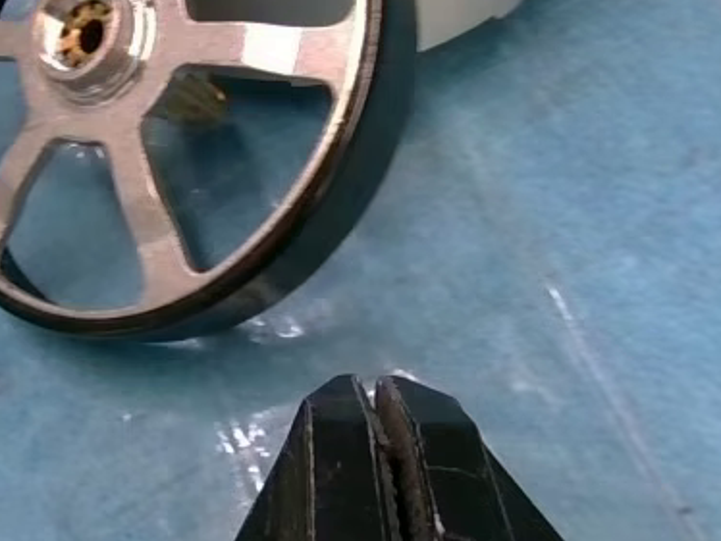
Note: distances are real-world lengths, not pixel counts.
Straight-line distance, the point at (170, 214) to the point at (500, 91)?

Around 6.0 centimetres.

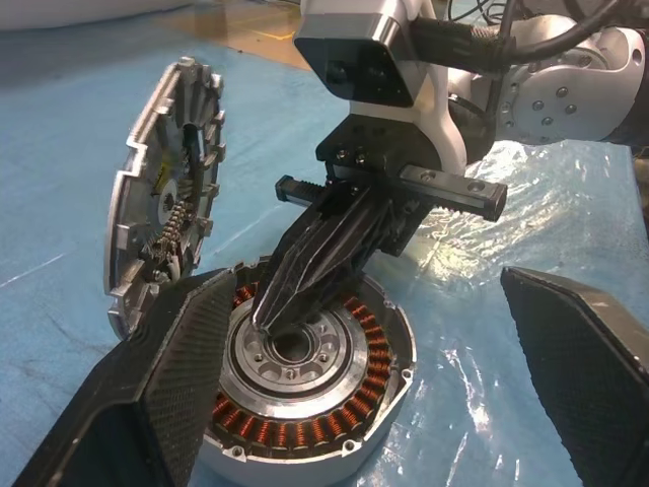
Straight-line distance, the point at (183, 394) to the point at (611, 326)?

Around 7.4 centimetres.

